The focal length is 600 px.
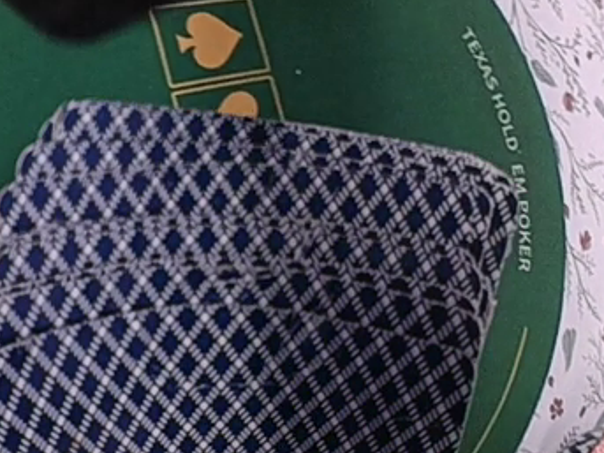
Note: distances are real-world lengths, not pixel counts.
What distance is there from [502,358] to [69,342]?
35.5 cm

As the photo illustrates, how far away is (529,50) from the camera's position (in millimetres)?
411

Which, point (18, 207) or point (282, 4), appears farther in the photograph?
point (282, 4)

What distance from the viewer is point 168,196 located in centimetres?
6.7

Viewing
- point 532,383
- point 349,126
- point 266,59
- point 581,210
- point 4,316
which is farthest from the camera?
point 581,210

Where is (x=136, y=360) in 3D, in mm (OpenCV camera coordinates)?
(-18, 15, 63)

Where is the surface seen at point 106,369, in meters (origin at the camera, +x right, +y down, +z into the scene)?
(-0.021, 0.016, 0.062)

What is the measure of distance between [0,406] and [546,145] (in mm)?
414

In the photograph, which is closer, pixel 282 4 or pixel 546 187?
pixel 282 4

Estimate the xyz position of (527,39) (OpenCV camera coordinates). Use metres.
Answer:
(0.170, -0.137, 0.412)

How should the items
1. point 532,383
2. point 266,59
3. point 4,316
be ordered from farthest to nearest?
point 532,383, point 266,59, point 4,316

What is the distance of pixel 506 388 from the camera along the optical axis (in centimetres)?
37.2

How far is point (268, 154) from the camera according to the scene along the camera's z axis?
0.073 m

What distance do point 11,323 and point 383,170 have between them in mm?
48

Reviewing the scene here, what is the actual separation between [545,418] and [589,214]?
157 mm

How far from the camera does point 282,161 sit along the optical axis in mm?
73

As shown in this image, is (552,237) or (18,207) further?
(552,237)

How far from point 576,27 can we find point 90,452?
500 mm

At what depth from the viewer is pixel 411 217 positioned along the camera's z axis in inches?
2.89

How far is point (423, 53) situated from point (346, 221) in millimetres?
309

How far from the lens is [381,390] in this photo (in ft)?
0.231

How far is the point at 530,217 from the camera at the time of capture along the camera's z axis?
0.392m

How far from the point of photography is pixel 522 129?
1.294 ft
